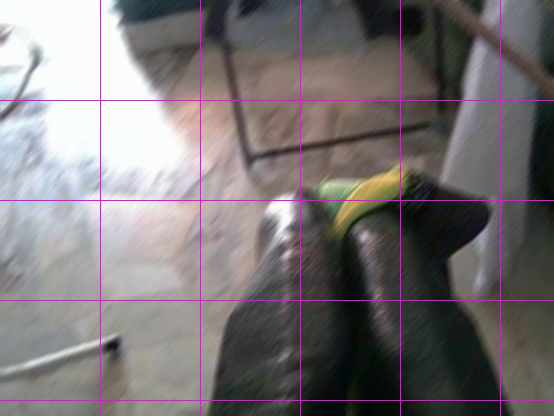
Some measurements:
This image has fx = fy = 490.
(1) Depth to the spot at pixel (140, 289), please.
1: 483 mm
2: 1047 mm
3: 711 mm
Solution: 2
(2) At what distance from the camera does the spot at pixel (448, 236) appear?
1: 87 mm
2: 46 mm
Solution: 1
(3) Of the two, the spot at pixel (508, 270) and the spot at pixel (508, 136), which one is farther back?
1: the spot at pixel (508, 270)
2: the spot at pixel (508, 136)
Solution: 1
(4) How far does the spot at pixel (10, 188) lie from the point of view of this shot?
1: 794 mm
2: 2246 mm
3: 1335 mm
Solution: 3
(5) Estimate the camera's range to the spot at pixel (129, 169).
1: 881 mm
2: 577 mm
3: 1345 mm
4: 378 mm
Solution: 3
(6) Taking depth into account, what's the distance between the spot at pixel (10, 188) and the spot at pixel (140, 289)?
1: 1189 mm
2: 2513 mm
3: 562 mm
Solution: 3
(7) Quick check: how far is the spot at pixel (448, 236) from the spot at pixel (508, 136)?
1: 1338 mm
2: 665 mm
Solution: 2
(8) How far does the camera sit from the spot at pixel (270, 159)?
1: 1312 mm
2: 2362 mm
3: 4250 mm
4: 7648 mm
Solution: 1
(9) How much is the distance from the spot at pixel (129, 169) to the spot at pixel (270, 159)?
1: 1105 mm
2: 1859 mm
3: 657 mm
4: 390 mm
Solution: 4
